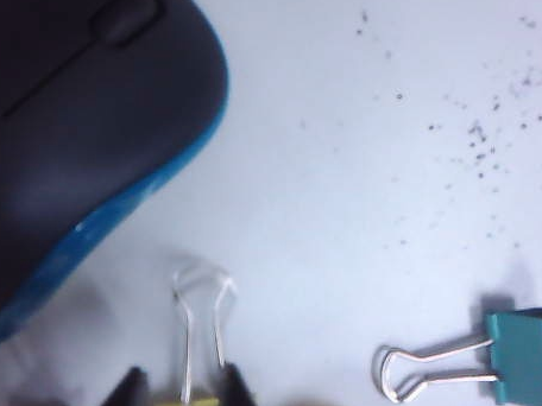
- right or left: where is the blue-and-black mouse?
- left
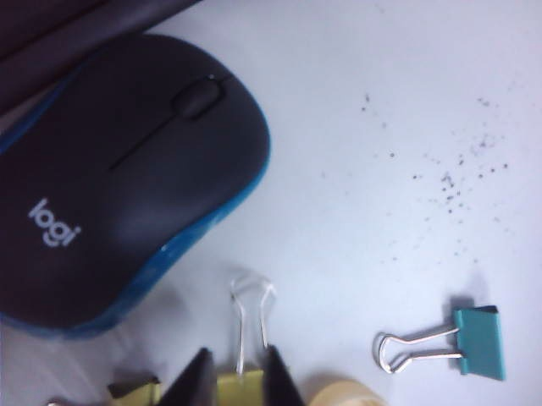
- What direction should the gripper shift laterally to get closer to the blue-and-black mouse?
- left
